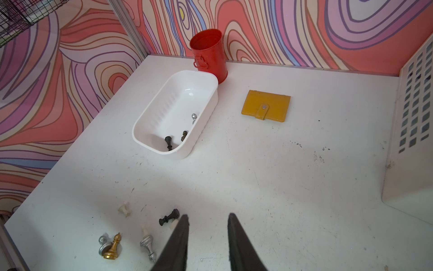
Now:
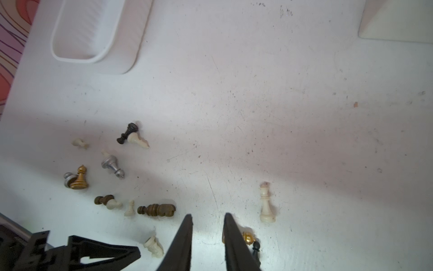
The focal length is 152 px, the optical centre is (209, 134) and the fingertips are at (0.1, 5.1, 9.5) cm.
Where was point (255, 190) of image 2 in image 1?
out of view
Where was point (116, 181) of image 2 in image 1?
[146, 263]
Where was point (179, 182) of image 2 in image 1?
out of view
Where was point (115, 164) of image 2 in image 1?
[151, 244]
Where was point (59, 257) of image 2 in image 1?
out of view
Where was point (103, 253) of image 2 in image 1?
out of view
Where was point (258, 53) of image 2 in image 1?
[294, 184]
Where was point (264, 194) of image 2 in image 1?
out of view
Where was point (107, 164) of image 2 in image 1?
[145, 244]
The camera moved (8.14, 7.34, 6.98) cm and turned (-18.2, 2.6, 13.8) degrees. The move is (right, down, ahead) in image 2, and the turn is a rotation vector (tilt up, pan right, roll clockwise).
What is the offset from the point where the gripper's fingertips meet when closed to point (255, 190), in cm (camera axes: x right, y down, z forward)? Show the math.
Same point in image 1: out of view, so can't triangulate
Estimated depth ≈ 21.2 cm
Right of the camera ≈ 6.5 cm
Down from the camera ≈ 7.3 cm
From the fingertips = (right, down, depth) − fingertips = (6.5, 7.3, 21.2) − (0.1, 5.1, 9.5) = (6.4, 2.2, 11.7) cm
Is that point where the fingertips would close? no
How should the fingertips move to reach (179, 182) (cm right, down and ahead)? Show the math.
Same point in image 1: out of view, so can't triangulate
Estimated depth ≈ 24.5 cm
Right of the camera ≈ -4.8 cm
Down from the camera ≈ 7.1 cm
From the fingertips = (right, down, depth) − fingertips = (-4.8, 7.1, 24.5) − (0.1, 5.1, 9.5) = (-4.9, 2.0, 15.0) cm
Is that point where the fingertips would close? no
